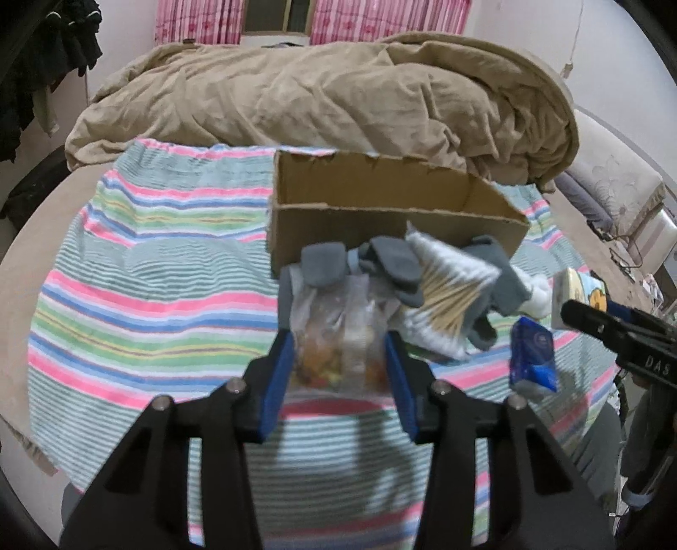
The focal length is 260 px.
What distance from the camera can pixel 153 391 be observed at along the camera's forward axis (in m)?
0.134

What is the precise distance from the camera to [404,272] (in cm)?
13.3

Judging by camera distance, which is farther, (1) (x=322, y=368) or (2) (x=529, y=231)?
(2) (x=529, y=231)

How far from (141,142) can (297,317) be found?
359 mm

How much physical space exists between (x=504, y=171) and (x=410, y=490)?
0.614 m

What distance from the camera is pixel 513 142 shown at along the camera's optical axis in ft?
1.302

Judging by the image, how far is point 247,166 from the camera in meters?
0.321

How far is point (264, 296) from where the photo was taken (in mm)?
189

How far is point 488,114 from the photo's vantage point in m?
0.369

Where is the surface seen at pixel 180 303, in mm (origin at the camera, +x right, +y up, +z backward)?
(-127, -24, -182)

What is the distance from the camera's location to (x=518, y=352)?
0.601ft

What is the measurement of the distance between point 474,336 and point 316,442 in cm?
15.0

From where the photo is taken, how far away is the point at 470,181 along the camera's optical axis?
297mm

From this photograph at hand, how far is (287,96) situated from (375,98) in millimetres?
148

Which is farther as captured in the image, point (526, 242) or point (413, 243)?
point (526, 242)

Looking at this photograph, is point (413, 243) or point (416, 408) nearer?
point (416, 408)

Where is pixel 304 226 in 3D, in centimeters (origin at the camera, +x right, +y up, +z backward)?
(-2.2, 3.2, -17.3)

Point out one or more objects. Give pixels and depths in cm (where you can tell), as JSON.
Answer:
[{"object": "blue pack", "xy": [533, 356], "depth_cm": 17.4}, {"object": "rumpled tan blanket", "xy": [339, 97], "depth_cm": 35.9}, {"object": "open cardboard box", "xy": [381, 203]}, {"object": "cotton swab pack", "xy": [449, 292], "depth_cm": 15.7}, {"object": "striped towel", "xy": [140, 296], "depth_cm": 17.8}]
